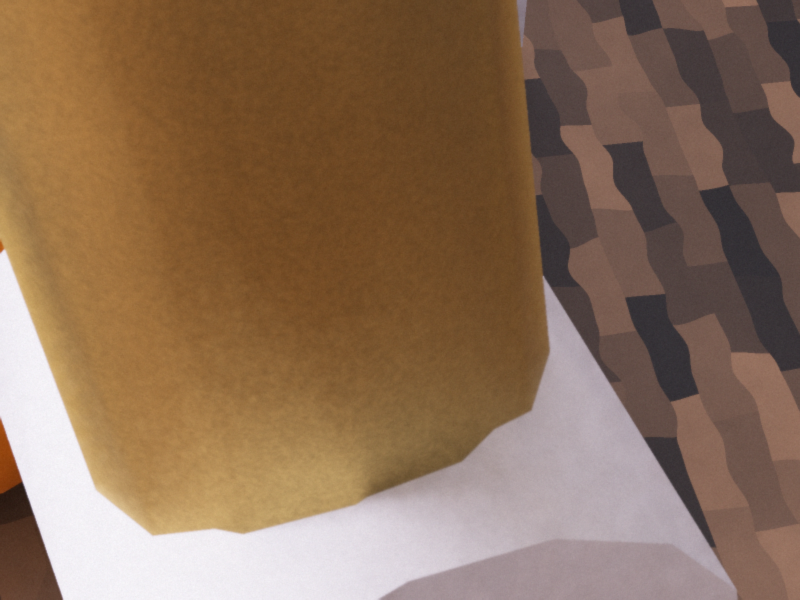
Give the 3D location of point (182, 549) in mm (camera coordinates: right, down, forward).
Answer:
(-28, 32, 268)

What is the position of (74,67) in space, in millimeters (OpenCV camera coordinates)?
(-32, -23, 206)

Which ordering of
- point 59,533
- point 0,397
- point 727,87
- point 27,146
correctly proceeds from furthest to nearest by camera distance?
1. point 727,87
2. point 0,397
3. point 59,533
4. point 27,146

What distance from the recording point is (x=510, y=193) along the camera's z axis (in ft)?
0.81

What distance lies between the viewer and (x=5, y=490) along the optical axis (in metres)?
0.48

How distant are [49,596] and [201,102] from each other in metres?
0.28

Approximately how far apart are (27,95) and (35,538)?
0.931 feet

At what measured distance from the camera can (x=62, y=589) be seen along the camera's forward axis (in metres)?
0.30

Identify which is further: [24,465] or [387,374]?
[24,465]

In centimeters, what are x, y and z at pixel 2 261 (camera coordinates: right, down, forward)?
(-6.0, -0.6, 31.6)

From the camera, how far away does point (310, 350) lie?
23.7cm

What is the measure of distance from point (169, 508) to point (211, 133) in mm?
70

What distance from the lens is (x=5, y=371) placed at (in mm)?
317

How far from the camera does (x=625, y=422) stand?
296 millimetres

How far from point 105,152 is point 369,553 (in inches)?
2.60

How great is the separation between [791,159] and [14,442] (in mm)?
321

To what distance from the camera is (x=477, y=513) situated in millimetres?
258

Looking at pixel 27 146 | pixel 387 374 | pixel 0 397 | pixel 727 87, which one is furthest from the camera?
pixel 727 87

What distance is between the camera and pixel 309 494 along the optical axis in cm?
25.7

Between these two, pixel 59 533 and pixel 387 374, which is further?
pixel 59 533

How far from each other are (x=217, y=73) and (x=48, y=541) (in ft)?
0.39

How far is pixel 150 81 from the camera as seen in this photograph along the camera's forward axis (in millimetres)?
205

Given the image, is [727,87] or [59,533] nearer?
[59,533]
